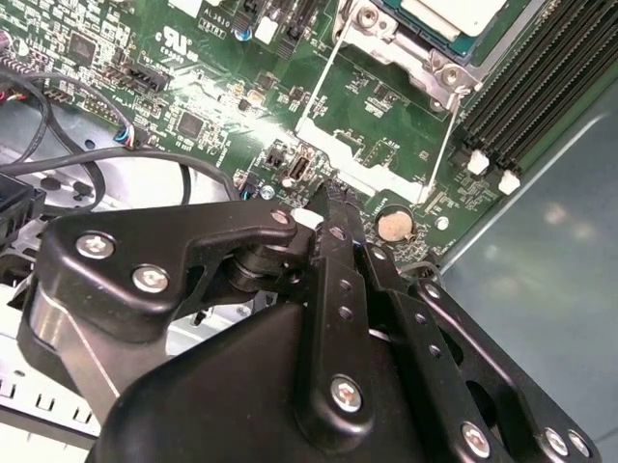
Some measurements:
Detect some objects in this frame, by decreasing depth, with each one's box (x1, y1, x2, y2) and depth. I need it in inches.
black plastic connector: [240, 173, 260, 201]; 8.4 in
black cable: [179, 164, 192, 205]; 8.4 in
black plastic connector: [266, 146, 285, 169]; 8.0 in
black cable: [43, 111, 106, 217]; 7.8 in
black cable: [0, 70, 51, 164]; 7.3 in
green motherboard: [0, 0, 616, 263]; 7.3 in
black plastic connector: [123, 62, 171, 93]; 7.0 in
black cable: [21, 72, 133, 128]; 7.0 in
black memory slot: [479, 4, 614, 152]; 6.9 in
black memory slot: [492, 6, 618, 154]; 6.7 in
black memory slot: [464, 0, 583, 134]; 6.6 in
black memory slot: [277, 0, 322, 60]; 6.5 in

